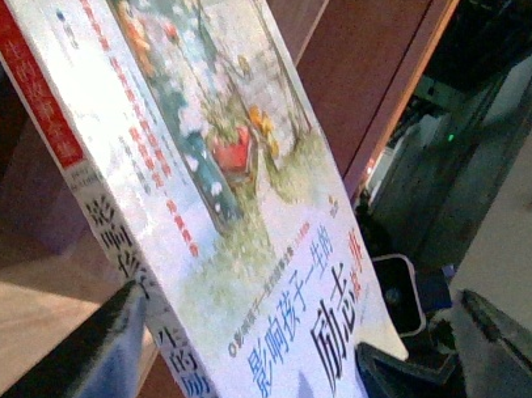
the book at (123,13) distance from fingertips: 8.5 centimeters
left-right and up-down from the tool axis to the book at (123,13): 4.1 centimeters left, 4.3 centimeters up
